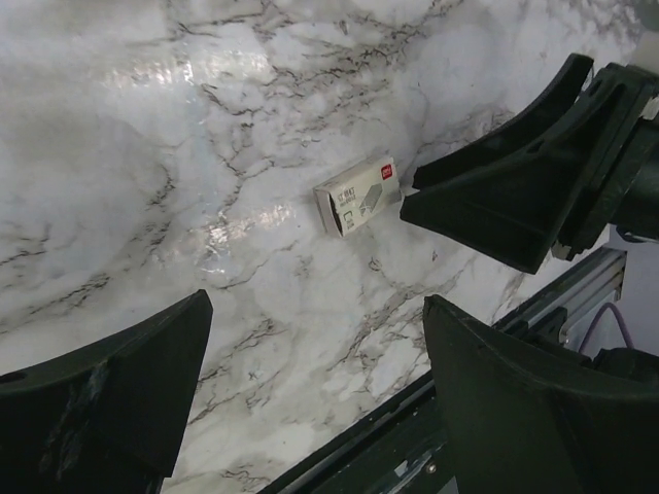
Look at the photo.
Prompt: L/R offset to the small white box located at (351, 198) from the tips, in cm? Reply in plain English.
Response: The side offset from the fingertips to the small white box located at (351, 198) works out to 1.8cm to the right.

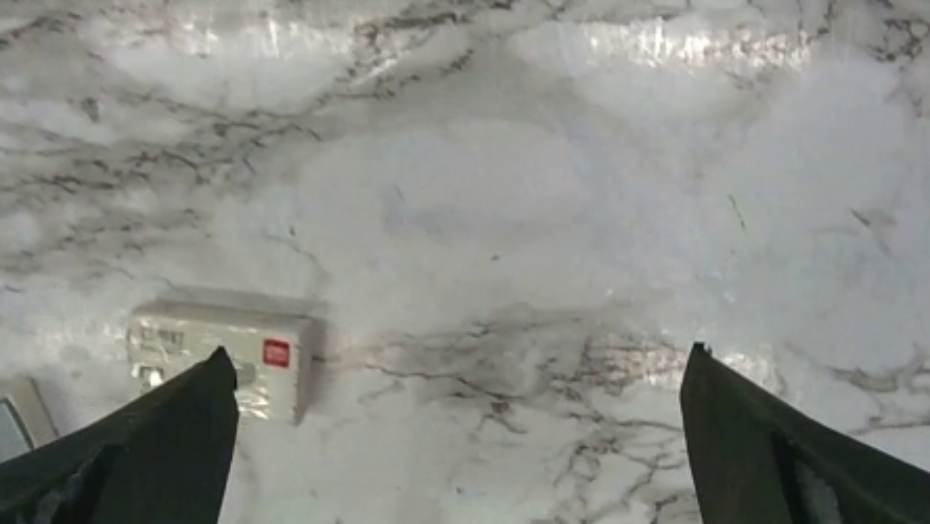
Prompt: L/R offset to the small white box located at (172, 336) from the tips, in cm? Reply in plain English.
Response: The side offset from the fingertips to the small white box located at (172, 336) works out to 9.1cm to the left.

